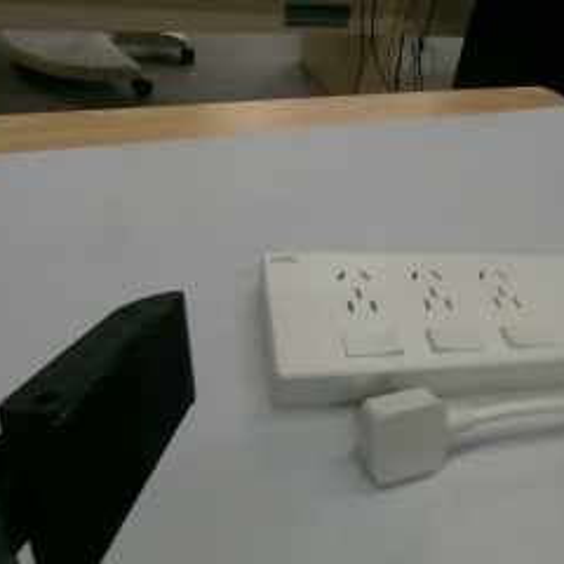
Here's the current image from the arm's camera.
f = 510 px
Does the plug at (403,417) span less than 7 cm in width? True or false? True
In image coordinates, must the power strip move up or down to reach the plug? Down
